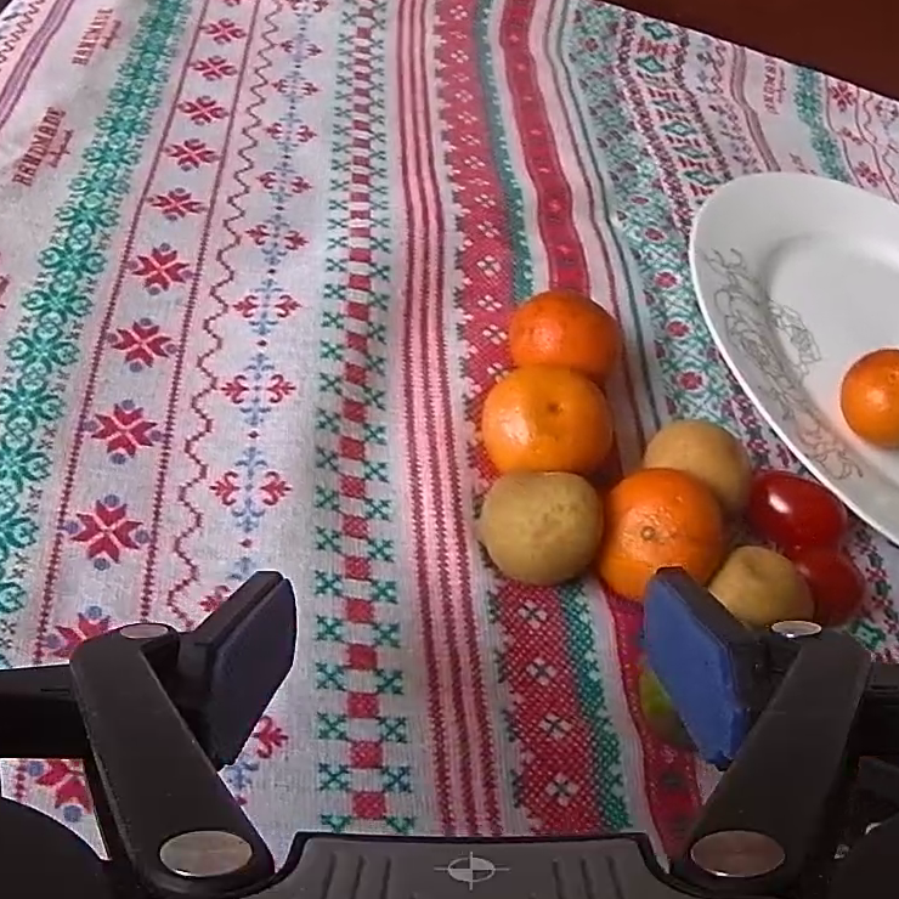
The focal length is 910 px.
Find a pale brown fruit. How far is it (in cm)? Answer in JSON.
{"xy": [536, 516], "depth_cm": 19.8}
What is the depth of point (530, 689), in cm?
19.3
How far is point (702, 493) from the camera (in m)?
0.21
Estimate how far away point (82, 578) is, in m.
0.18
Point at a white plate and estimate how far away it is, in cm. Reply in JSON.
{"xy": [813, 275], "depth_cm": 33.5}
